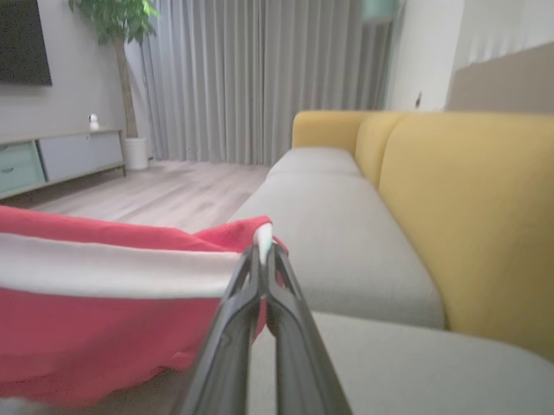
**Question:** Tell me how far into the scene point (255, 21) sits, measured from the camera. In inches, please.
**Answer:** 135.0 inches

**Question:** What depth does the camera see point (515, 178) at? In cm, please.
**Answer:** 49.1 centimetres

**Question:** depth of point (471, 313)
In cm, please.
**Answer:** 55.0 centimetres

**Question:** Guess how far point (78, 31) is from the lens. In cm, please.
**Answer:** 265.8 centimetres

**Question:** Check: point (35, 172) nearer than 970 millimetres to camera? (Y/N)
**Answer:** N

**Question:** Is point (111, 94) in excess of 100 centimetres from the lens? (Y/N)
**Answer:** Y

